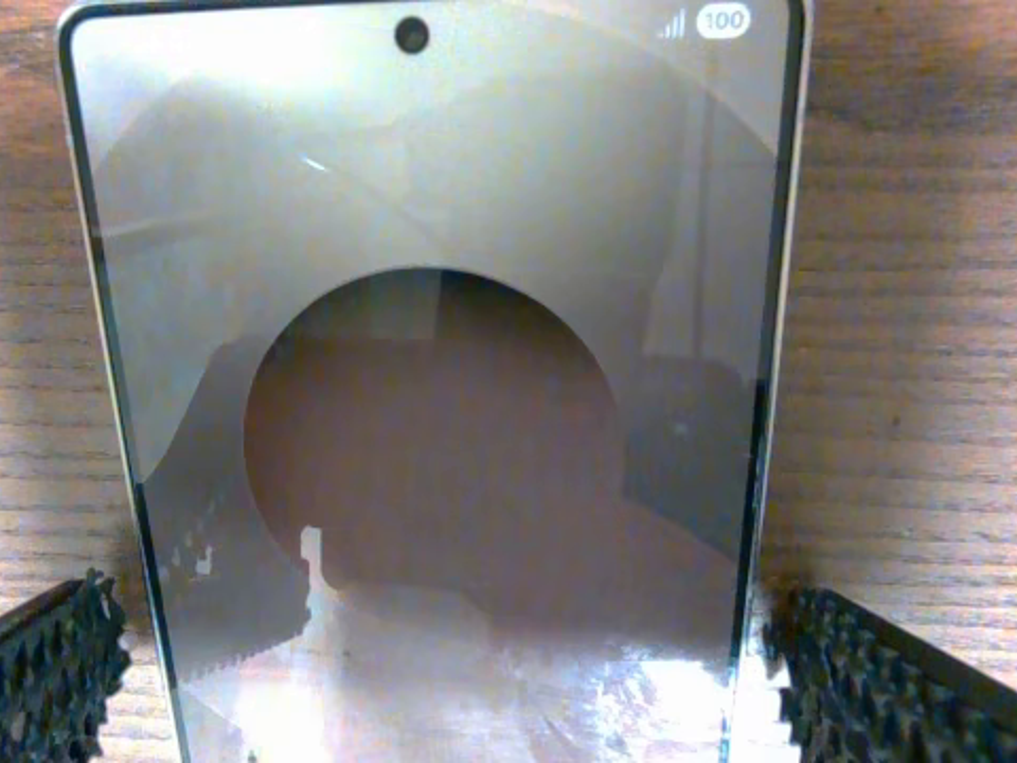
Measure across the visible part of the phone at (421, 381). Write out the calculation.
Physical size: about 7.7 cm
Endpoints: (113, 381), (774, 381)
Size in pixels = 774 - 113 = 661 px
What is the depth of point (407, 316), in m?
0.08
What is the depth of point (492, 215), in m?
0.07
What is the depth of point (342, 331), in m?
0.08
